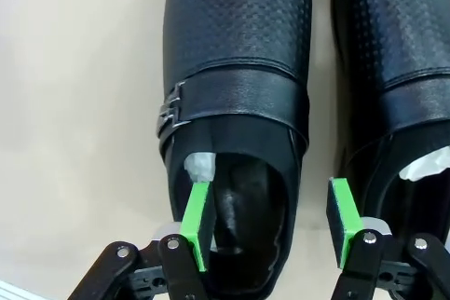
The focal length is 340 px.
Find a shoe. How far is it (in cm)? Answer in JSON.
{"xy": [232, 129], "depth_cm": 13.8}
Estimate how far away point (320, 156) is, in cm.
24.9
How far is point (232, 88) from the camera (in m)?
0.144
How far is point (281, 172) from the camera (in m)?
0.144
